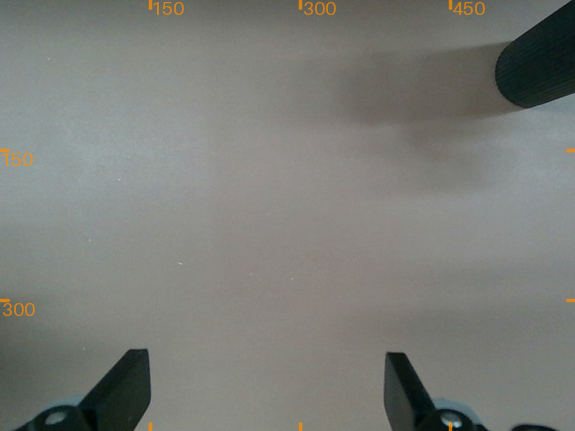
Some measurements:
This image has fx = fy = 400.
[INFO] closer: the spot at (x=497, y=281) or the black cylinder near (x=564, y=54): The black cylinder near (x=564, y=54).
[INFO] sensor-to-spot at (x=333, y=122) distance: 55.5 cm.
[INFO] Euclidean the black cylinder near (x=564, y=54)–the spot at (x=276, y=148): 34.9 cm.
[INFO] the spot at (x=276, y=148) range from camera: 55.8 cm.
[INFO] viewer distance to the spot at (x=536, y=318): 56.9 cm.
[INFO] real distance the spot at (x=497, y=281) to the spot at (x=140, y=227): 51.7 cm.
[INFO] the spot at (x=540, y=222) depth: 56.0 cm.
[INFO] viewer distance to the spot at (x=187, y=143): 55.9 cm.
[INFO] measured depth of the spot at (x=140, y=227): 56.8 cm.
